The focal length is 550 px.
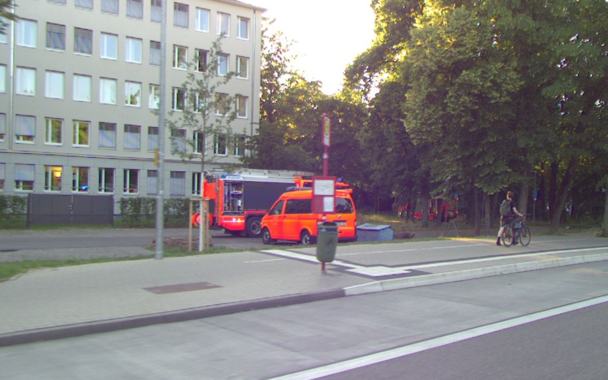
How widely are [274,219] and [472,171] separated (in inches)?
394

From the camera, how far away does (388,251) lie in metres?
14.9

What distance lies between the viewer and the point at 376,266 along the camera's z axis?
1197 centimetres

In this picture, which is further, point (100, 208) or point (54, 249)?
point (100, 208)

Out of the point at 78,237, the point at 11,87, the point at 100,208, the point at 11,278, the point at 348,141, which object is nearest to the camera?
the point at 11,278

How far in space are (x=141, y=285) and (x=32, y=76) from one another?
34601mm

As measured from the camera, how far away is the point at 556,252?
53.0 ft

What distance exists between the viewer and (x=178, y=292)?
28.6ft

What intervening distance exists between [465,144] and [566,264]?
11.7 m

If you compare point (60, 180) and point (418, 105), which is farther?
point (60, 180)

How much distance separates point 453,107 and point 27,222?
75.0ft

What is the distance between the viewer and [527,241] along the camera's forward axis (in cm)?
1930

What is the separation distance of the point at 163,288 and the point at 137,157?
3435 centimetres

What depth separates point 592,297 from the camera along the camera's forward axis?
9158 mm

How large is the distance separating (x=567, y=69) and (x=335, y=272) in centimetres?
1765

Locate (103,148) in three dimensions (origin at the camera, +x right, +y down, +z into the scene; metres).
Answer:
(-14.66, -2.93, 40.65)

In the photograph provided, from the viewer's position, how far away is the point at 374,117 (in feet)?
132

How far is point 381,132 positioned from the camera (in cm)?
3916

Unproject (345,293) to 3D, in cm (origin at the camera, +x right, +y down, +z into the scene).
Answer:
(73, 175, 969)

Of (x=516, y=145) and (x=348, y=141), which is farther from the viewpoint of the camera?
(x=348, y=141)

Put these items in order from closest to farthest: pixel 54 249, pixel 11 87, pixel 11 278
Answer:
1. pixel 11 278
2. pixel 54 249
3. pixel 11 87

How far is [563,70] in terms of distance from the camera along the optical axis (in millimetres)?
23301

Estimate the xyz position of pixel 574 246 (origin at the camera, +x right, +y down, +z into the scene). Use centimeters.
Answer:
(904, 181, 1825)
